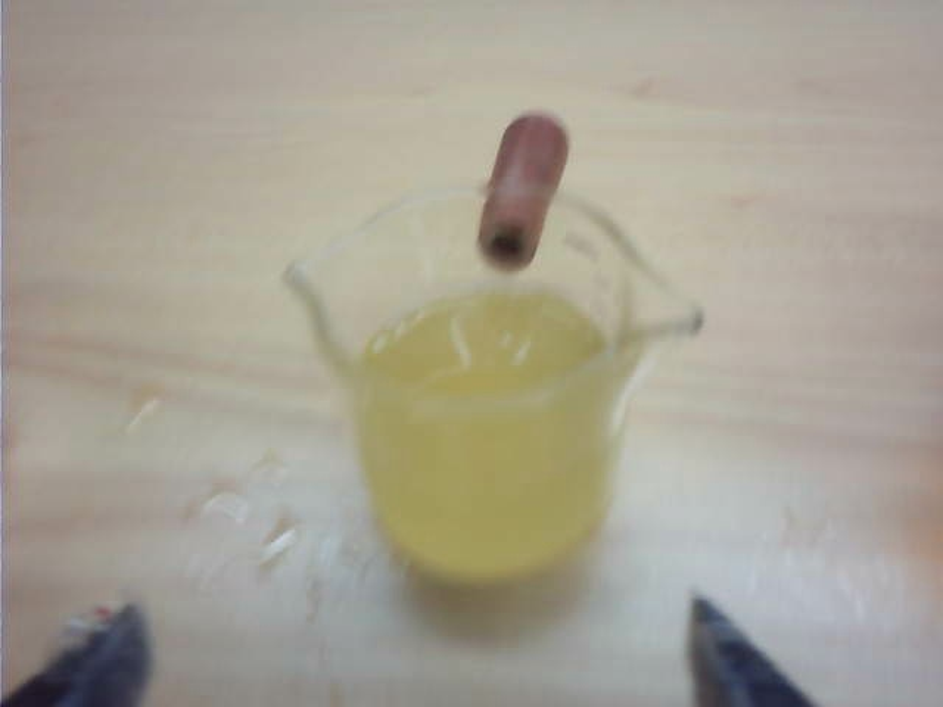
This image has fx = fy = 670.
Query: So how far away from us is the reddish-brown stub handle in this picture?
(a) 169mm
(b) 53mm
(c) 95mm
(d) 30mm
Result: (a)
Query: Could you tell me the width of the reddish-brown stub handle?
(a) 16mm
(b) 30mm
Result: (a)
